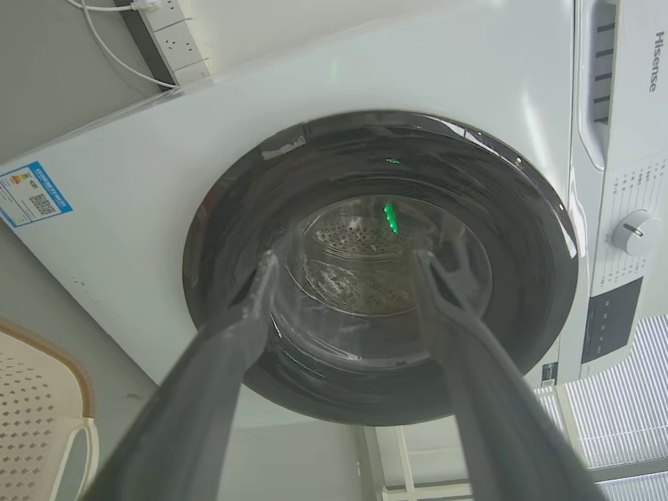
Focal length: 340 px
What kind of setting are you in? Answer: An indoor laundry area.
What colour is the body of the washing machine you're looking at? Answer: The body of the washing machine is white.
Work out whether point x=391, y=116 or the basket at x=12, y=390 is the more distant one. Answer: the basket at x=12, y=390
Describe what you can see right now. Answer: My two gripper fingers are pointing at the round dark door of a front-loading washing machine, which appears tilted in view, with part of a cream perforated basket in the lower left and a power strip at the top.
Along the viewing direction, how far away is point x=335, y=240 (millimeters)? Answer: around 473 mm
